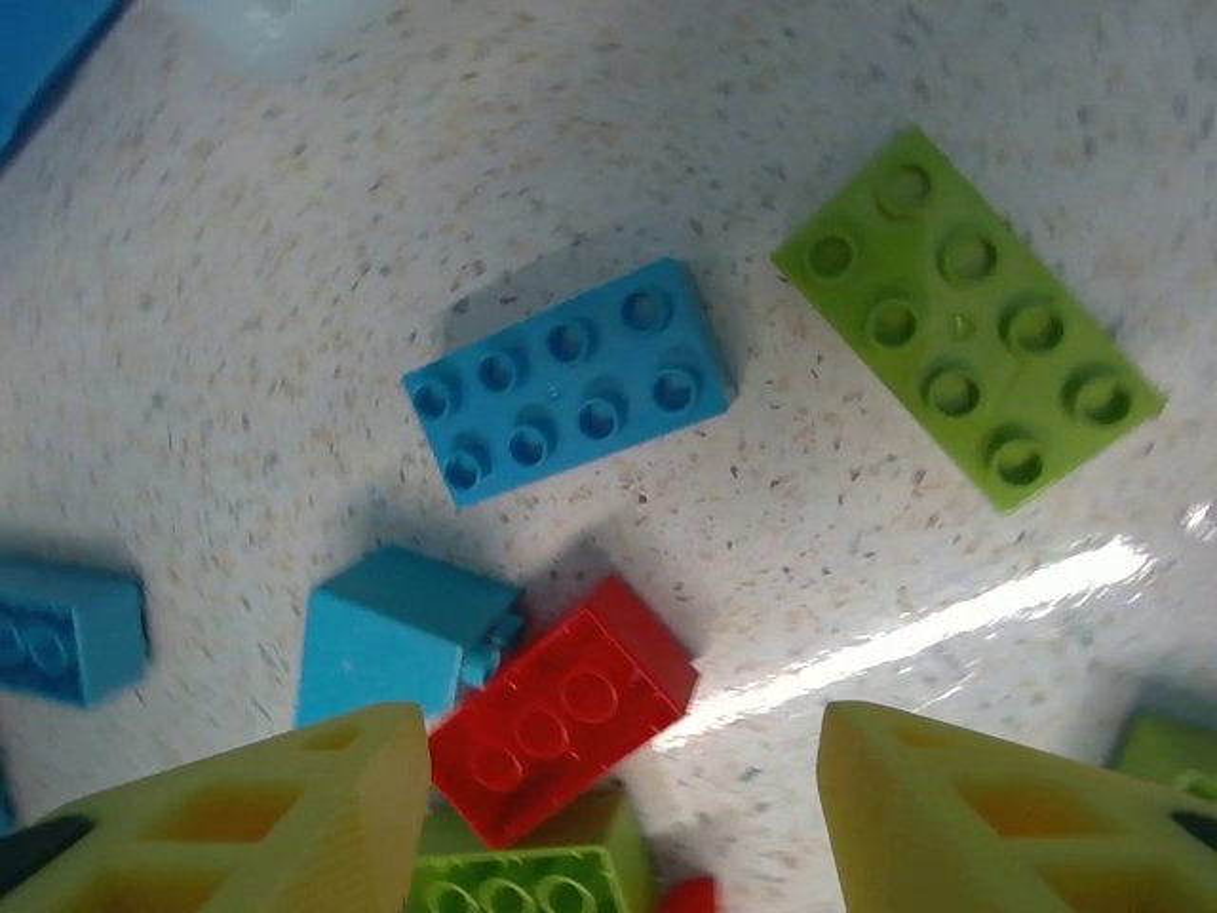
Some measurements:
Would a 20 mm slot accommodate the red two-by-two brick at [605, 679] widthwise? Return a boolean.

False

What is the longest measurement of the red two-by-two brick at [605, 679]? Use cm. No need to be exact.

About 7 cm

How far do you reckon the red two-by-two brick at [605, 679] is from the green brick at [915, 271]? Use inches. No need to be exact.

About 4 in

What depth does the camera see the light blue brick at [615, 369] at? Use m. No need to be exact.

About 0.15 m

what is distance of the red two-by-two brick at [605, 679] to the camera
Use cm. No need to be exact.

About 16 cm

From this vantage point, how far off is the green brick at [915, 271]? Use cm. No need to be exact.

About 13 cm

